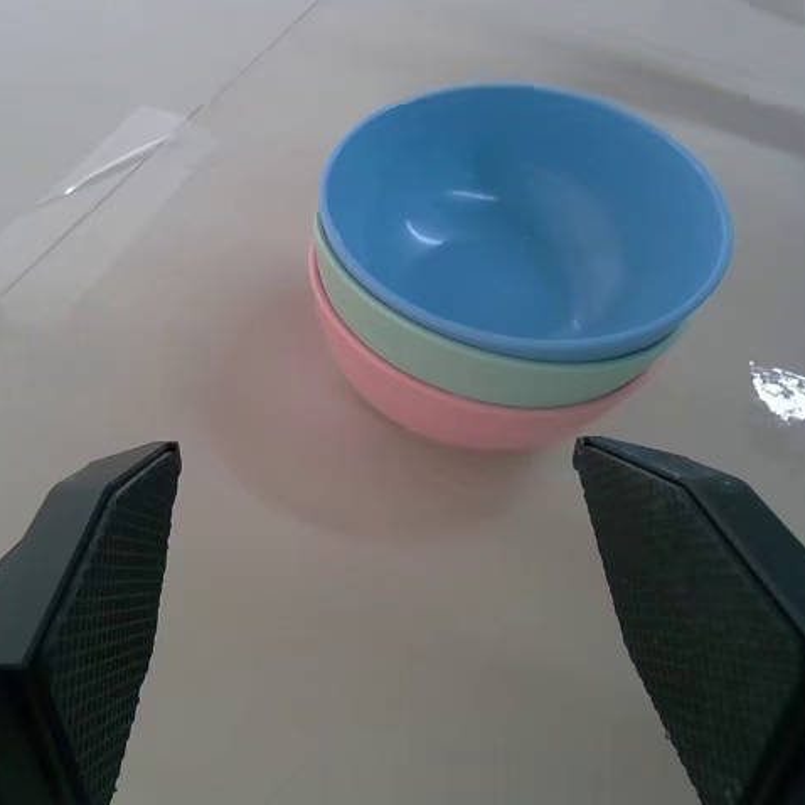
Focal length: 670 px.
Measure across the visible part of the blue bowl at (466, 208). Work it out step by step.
Physical size ~ 12.8 cm
Edge pixels: (324, 180), (727, 260)
Size in the image = sqrt((727 - 324)**2 + (260 - 180)**2) = 411 px
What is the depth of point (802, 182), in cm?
38.4
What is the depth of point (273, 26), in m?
0.450
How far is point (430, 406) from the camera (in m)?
0.209
